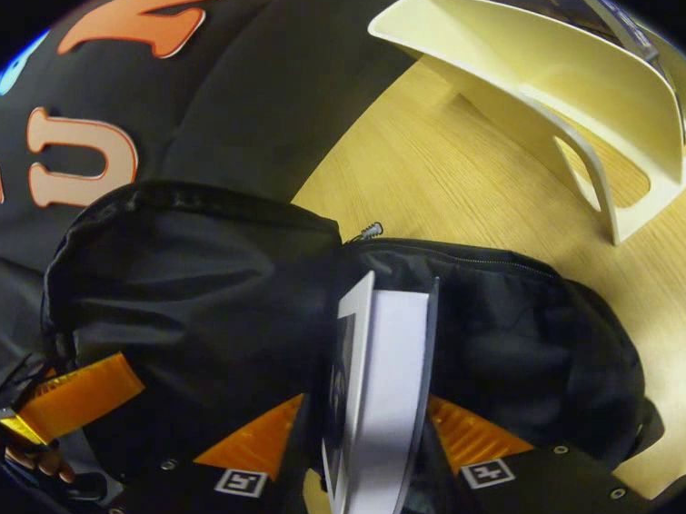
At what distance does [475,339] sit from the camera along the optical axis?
0.603 feet

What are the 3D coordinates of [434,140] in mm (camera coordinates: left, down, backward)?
(-117, -173, -334)

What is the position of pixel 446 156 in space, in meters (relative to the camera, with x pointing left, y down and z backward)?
(-0.122, -0.138, -0.312)

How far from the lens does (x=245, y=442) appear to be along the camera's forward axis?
81mm

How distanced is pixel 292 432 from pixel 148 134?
1.897 ft

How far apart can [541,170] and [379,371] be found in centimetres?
24.3

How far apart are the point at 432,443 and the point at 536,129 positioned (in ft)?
0.612

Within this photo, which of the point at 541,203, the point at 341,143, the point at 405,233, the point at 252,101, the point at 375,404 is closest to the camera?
the point at 375,404

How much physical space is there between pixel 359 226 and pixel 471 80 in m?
0.288

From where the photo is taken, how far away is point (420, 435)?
8.7cm

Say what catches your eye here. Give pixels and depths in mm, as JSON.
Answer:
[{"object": "white book", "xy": [381, 389], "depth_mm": 93}]

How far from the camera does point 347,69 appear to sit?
42.2 centimetres

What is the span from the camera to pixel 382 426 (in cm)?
8.9

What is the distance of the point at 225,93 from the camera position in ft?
1.308

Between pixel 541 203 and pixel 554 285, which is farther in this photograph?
pixel 541 203

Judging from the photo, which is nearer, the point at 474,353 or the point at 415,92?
the point at 474,353

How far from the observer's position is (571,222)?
0.176 metres

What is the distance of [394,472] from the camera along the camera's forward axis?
0.082m
